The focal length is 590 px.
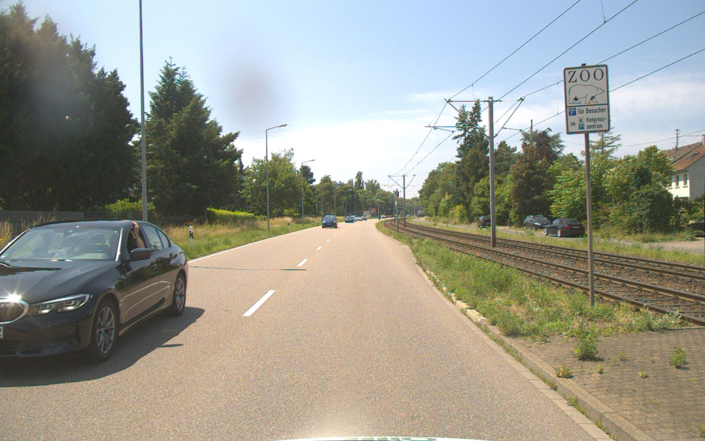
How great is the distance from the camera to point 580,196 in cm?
4530

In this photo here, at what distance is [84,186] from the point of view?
106 feet

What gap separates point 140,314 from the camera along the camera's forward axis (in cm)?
730

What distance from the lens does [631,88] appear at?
8.28 metres

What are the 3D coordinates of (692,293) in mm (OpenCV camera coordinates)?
(6949, 1510, 12335)

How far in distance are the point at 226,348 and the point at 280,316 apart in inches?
89.3

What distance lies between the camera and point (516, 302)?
9.31 meters

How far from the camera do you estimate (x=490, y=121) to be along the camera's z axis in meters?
30.4

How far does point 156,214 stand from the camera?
52.2 meters

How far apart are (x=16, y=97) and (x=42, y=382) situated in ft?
73.3

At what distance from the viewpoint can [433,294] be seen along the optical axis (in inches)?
463

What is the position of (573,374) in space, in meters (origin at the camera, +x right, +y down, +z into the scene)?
(1.99, 1.39, 5.49)

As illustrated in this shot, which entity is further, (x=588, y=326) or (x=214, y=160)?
(x=214, y=160)

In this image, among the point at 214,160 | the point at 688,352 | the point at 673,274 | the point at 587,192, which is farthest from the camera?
the point at 214,160

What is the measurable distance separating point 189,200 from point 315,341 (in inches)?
1932

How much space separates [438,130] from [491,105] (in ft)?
10.0

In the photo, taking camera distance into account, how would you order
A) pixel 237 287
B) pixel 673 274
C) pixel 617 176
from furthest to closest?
1. pixel 617 176
2. pixel 673 274
3. pixel 237 287

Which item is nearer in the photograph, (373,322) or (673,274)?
(373,322)

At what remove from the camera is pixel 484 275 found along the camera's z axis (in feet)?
36.6

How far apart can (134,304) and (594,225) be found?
41811 mm

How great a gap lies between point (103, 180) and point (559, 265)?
1011 inches

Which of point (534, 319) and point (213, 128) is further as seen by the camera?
point (213, 128)

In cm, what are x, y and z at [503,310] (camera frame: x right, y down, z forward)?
(206, 127, 844)
